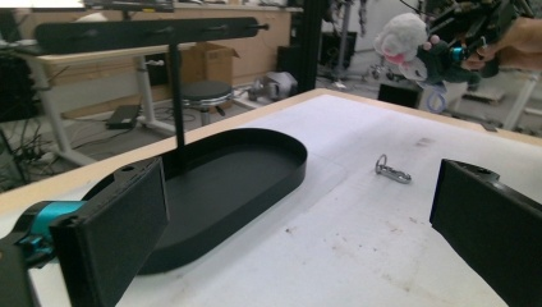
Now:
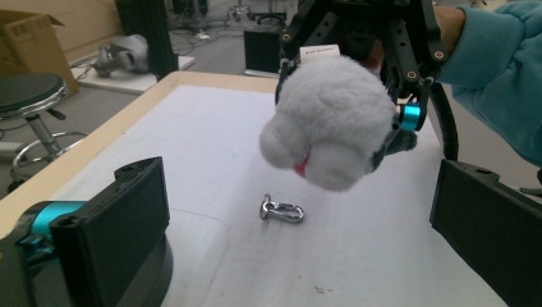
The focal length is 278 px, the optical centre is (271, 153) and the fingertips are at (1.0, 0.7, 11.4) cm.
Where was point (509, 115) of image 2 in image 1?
out of view
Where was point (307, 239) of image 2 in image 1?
[409, 193]
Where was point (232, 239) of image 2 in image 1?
[349, 176]
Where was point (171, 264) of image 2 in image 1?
[304, 173]
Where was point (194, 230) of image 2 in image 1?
[322, 165]
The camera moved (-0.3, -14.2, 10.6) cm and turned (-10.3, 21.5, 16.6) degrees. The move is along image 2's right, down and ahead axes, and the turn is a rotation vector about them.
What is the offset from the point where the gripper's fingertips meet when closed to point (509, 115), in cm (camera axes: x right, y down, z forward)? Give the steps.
In image 1: out of view, so can't triangulate
Depth by eye ≈ 26.1 cm
Right of the camera ≈ 22.6 cm
Down from the camera ≈ -3.6 cm
From the fingertips = (right, down, depth) - fingertips = (22.6, -3.6, 26.1) - (1.0, 0.7, 11.4) = (21.6, -4.3, 14.7) cm
Between the fingers? no
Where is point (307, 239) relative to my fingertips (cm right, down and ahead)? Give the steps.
In image 1: (409, 193)
Lens distortion: small
Corrected for the turn = (409, 193) rotated by (10.3, -21.5, -16.6) degrees = (294, 119)
Parallax in y = 119 - 239 = -120 px
Pixels from centre = 119 - 153 = -34 px
Depth = (focal length * move down - pixels from centre * move ahead) / parallax = (278 * (-14.2) - (-34) * 10.6) / (-120) = (-3947.6 - (-360.4)) / (-120) = -3587.2 / (-120) = 29.9 cm
Right of the camera = (x - centre x) * depth / focal length = (307 - 271) * 29.9 / 278 = 3.9 cm
Down from the camera = (y - centre y) * depth / focal length = (239 - 153) * 29.9 / 278 = 9.2 cm
From the fingertips = (right, down, depth) - fingertips = (3.9, 9.2, 29.9) - (1.0, 0.7, 11.4) = (2.9, 8.5, 18.5) cm
Between the fingers? no
